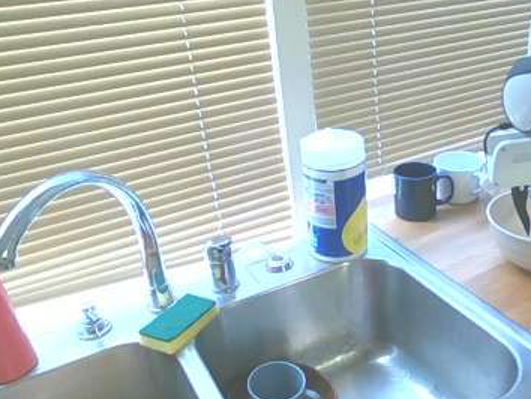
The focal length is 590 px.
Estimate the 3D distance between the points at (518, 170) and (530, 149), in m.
0.035
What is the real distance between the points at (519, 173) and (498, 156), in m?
0.043
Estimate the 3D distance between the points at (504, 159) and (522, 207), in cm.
9.4
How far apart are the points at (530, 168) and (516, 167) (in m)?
0.020
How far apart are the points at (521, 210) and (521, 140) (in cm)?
12.1
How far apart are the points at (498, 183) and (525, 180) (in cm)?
3.8
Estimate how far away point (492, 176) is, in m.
0.842
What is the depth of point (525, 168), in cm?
83.6
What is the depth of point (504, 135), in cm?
82.6
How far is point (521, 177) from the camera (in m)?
0.843
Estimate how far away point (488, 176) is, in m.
0.850
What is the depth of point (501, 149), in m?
0.820
